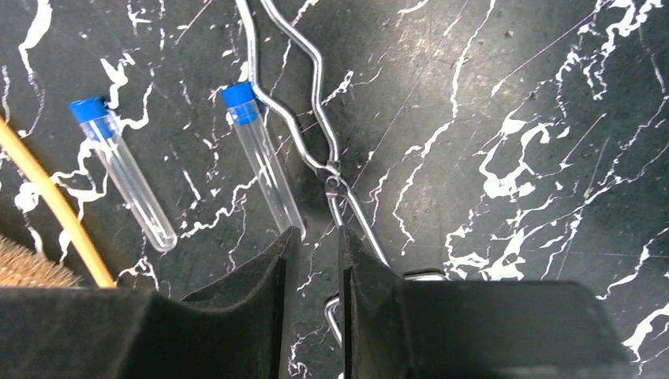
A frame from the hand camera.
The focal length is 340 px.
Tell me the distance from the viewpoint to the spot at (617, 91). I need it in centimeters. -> Estimated at 14.8 centimeters.
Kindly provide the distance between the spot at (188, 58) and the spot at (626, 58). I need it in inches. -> 7.5 inches
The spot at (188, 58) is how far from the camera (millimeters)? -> Somewhere near 154 millimeters.
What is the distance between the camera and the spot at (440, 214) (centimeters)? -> About 17.7 centimeters.
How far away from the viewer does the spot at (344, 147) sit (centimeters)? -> Looks like 16.6 centimeters.
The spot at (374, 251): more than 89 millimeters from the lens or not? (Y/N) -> Y
